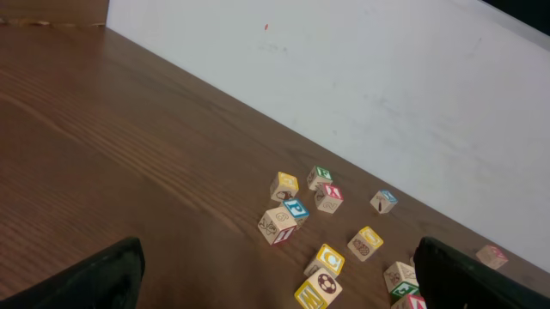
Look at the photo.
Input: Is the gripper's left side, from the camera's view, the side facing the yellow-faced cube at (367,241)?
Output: No
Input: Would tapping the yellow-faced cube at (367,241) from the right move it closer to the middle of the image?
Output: Yes
